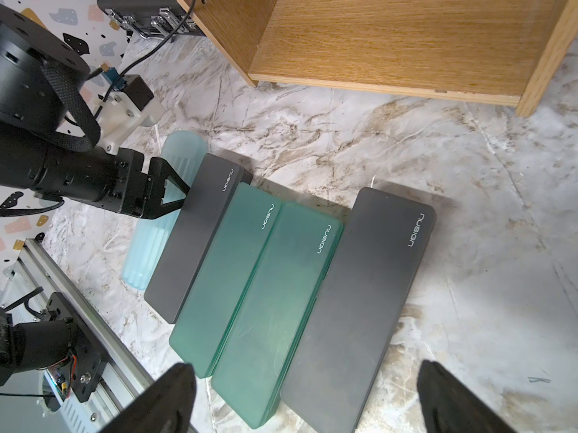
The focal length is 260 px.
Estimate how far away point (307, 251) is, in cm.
24.8
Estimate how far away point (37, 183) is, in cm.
22.9
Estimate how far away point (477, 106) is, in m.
0.235
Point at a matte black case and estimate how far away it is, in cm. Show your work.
Position in the image: (365, 286)
Opposite edges: (316, 301), (393, 331)
Size in pixels = √((393 − 316)² + (331 − 301)²) = 83 px
Real size ≈ 6.8 cm
Depth = focal length × real size / size in pixels = 260 × 6.8 / 83 = 21.3 cm
